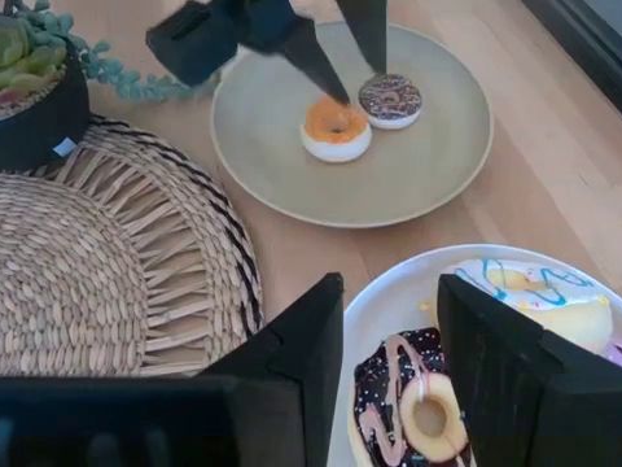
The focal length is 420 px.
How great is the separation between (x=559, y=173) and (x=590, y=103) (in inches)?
3.29

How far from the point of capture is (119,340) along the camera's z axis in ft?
0.80

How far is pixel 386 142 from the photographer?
0.996 feet

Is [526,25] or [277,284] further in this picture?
[526,25]

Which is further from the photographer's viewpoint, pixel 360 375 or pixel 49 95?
pixel 49 95

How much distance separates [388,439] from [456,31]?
346mm

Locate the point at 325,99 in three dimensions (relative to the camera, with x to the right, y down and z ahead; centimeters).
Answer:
(1.1, -9.5, 29.8)

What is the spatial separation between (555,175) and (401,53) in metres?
0.15

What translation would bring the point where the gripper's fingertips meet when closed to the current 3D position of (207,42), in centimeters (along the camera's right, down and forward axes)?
(-6.6, -10.5, 8.8)

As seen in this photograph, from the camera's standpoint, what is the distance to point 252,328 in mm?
242

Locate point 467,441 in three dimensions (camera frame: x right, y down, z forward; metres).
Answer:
(0.070, 0.093, 0.183)

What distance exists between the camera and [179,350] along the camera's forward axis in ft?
0.78

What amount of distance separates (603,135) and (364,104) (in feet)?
0.60

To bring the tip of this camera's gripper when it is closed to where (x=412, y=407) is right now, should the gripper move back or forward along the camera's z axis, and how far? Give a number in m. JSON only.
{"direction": "forward", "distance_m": 0.084}

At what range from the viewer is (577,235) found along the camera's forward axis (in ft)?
0.86

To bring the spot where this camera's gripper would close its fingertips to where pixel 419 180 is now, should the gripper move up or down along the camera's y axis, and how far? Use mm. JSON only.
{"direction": "up", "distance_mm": 54}

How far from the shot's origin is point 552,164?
29.1 cm

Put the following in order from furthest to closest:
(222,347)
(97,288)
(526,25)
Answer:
(526,25) → (97,288) → (222,347)

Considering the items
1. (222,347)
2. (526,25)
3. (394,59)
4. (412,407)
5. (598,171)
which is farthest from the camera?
(526,25)

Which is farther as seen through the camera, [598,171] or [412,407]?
[598,171]

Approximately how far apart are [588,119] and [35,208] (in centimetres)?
40.5

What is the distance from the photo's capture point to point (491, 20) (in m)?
0.38

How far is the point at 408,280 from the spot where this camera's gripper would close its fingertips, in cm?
13.4

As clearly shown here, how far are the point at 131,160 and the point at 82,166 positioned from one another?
0.03 meters

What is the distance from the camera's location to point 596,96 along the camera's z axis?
321 mm

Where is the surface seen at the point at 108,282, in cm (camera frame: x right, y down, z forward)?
(-12.0, 2.9, 26.1)

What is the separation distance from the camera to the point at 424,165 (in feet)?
0.95
